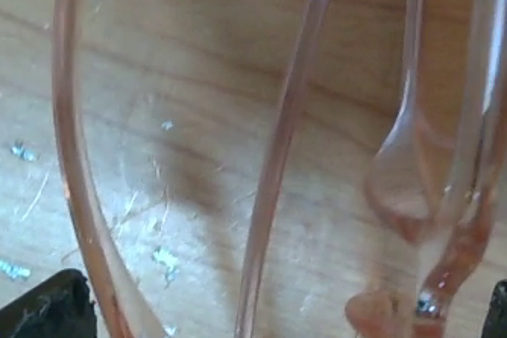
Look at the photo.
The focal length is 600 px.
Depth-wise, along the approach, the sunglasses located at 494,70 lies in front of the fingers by 2.4 centimeters.
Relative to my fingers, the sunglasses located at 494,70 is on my right.
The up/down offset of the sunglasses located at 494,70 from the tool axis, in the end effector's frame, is 3.0 centimeters up.
